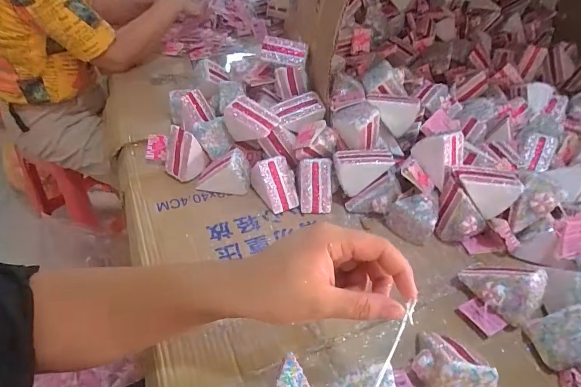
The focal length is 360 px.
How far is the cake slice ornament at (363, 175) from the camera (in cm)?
58.6
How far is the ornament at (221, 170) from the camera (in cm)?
61.3
